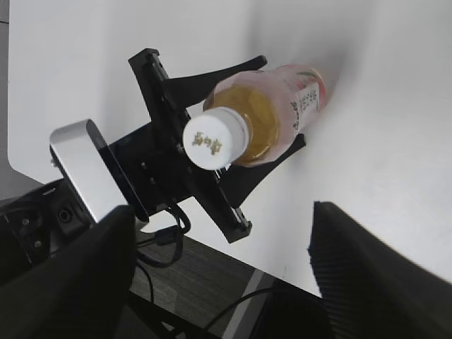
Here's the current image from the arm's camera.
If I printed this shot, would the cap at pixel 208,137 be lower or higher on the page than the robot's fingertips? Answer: higher
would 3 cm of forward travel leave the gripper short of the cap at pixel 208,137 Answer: yes
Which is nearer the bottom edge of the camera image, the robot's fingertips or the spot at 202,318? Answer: the spot at 202,318
